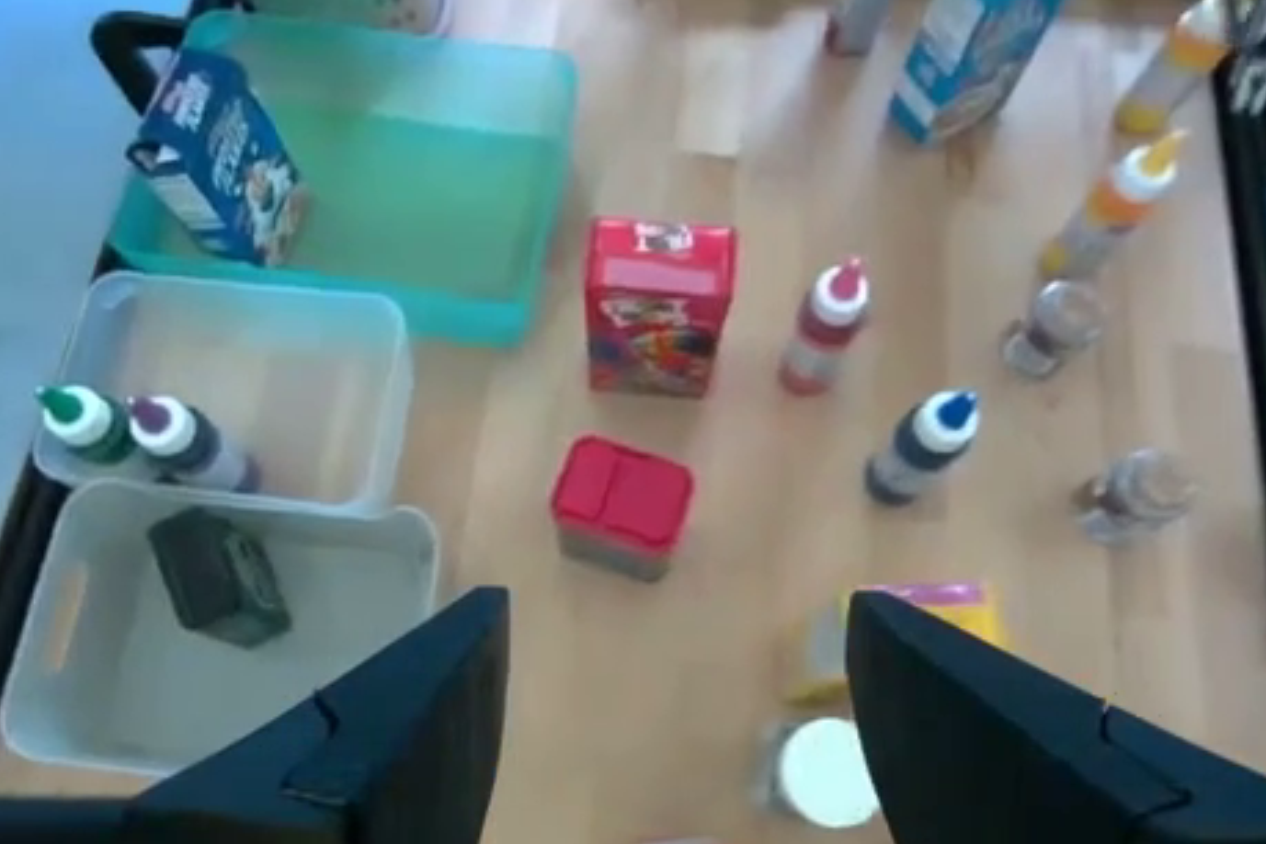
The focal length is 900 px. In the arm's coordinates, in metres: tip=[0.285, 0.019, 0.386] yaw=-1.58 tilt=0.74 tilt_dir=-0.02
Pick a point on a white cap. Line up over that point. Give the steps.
White cap: at (820, 765)
Spot straight below the gripper: (611, 790)
Error right in the picture ≈ 0.087 m
Error up in the picture ≈ 0.005 m
Picture right, in the arm's axes = (cos(yaw), sin(yaw)) = (cos(-1.58), sin(-1.58)) = (-0.009, -1.000)
Picture up, in the arm's axes = (-sin(yaw), cos(yaw)) = (1.000, -0.009)
Move = error right × picture right + error up × picture up = 0.087 × (-0.009, -1.000) + 0.005 × (1.000, -0.009) = (0.004, -0.087) m
Goal = tip + move = (0.285, 0.019) + (0.004, -0.087) = (0.289, -0.068) m
Length of the move = √(0.004² + (-0.087)²) = 0.087 m
Already lined up (within 0.02 m)? 0.087 ≥ 0.02, so no
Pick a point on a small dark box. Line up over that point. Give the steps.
Small dark box: at (213, 564)
Spot straight below the gripper: (611, 790)
Error right in the picture ≈ -0.195 m
Error up in the picture ≈ 0.102 m
Picture right, in the arm's axes = (cos(yaw), sin(yaw)) = (cos(-1.58), sin(-1.58)) = (-0.009, -1.000)
Picture up, in the arm's axes = (-sin(yaw), cos(yaw)) = (1.000, -0.009)
Move = error right × picture right + error up × picture up = -0.195 × (-0.009, -1.000) + 0.102 × (1.000, -0.009) = (0.104, 0.194) m
Goal = tip + move = (0.285, 0.019) + (0.104, 0.194) = (0.389, 0.213) m
Length of the move = √(0.104² + 0.194²) = 0.220 m
Already lined up (within 0.02 m)? 0.220 ≥ 0.02, so no
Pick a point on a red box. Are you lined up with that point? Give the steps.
Red box: at (660, 266)
Spot straight below the gripper: (611, 790)
Error right in the picture ≈ 0.025 m
Error up in the picture ≈ 0.237 m
Picture right, in the arm's axes = (cos(yaw), sin(yaw)) = (cos(-1.58), sin(-1.58)) = (-0.009, -1.000)
Picture up, in the arm's axes = (-sin(yaw), cos(yaw)) = (1.000, -0.009)
Move = error right × picture right + error up × picture up = 0.025 × (-0.009, -1.000) + 0.237 × (1.000, -0.009) = (0.237, -0.027) m
Goal = tip + move = (0.285, 0.019) + (0.237, -0.027) = (0.522, -0.008) m
Length of the move = √(0.237² + (-0.027)²) = 0.239 m
Lined up (within 0.02 m)? 0.239 ≥ 0.02, so no
